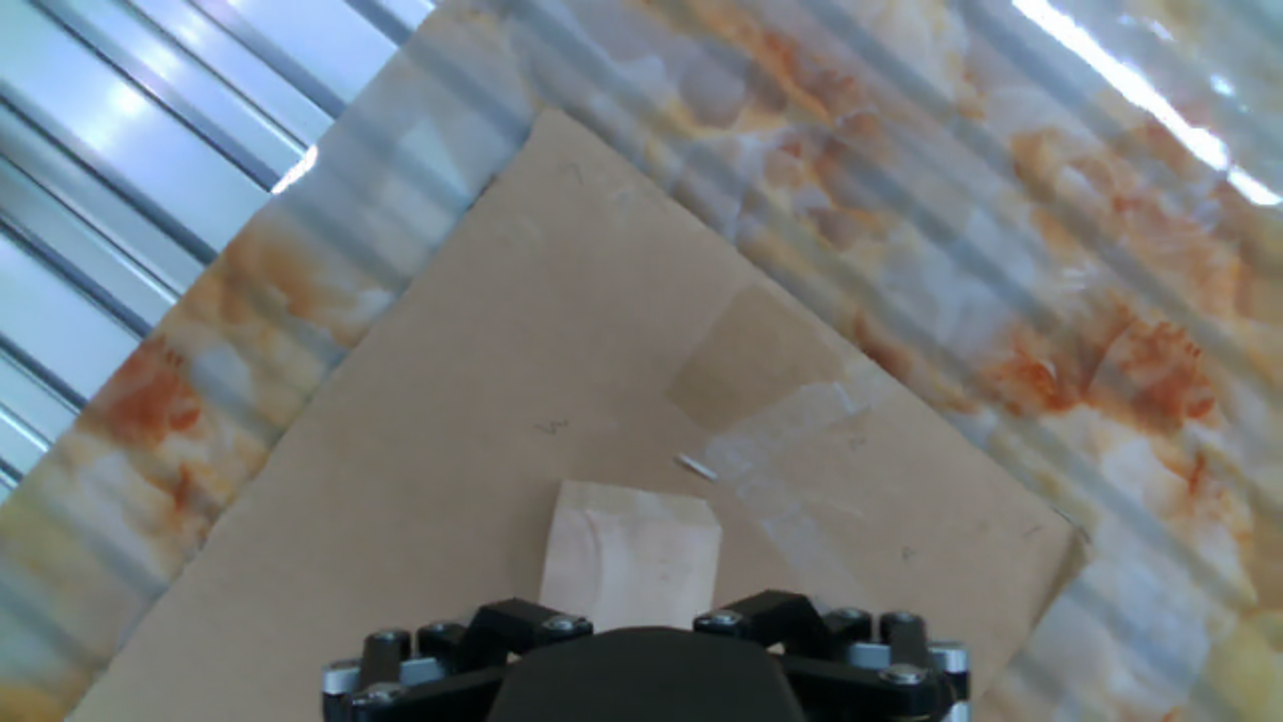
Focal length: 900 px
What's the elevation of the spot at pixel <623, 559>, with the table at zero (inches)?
Around 2.7 in
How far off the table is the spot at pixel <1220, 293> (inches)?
Around 0.0 in
